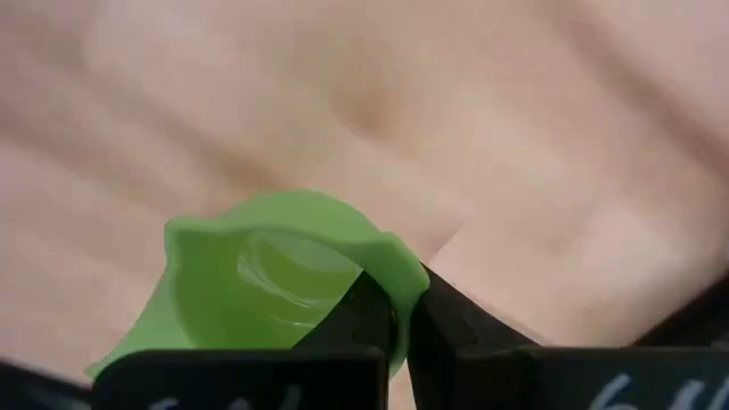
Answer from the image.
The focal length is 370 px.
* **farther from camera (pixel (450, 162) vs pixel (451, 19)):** pixel (450, 162)
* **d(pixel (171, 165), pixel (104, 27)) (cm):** 6
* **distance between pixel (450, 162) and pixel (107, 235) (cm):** 18
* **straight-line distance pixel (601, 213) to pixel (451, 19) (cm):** 13
